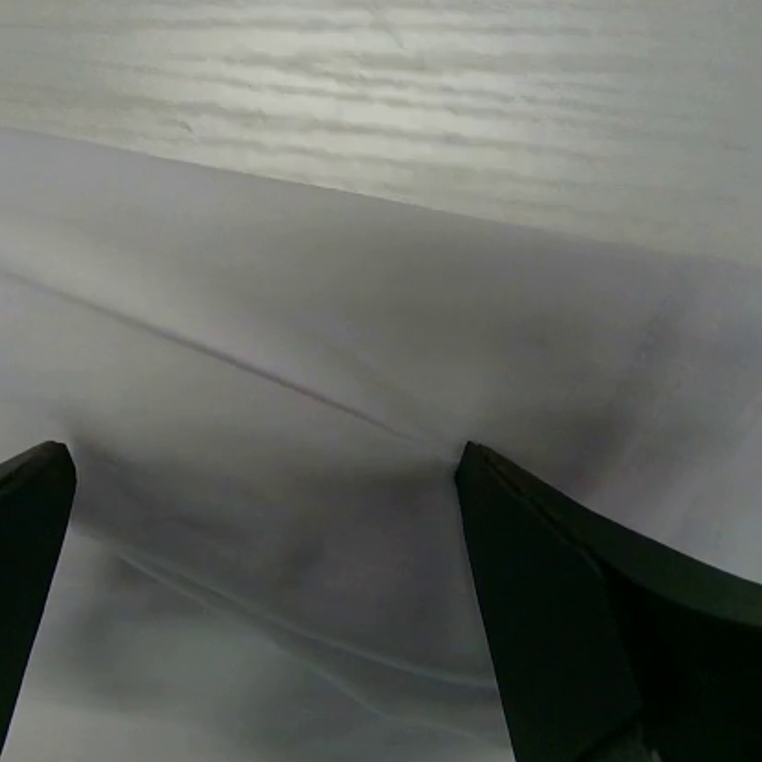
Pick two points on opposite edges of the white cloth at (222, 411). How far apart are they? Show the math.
Physical size ~ 9.3 cm
Edge pixels: (189, 594), (265, 180)
Size in the image = sqrt((265 - 189)**2 + (594 - 180)**2) = 421 px
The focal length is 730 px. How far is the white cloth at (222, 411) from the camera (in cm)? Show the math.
Depth = focal length * physical size / size in the image = 730 * 9.3 / 421 = 16.1 cm
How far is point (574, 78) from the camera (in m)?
0.131
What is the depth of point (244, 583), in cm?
16.4
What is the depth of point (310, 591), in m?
0.162
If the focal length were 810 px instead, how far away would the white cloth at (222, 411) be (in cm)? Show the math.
Depth = focal length * physical size / size in the image = 810 * 9.3 / 421 = 17.9 cm
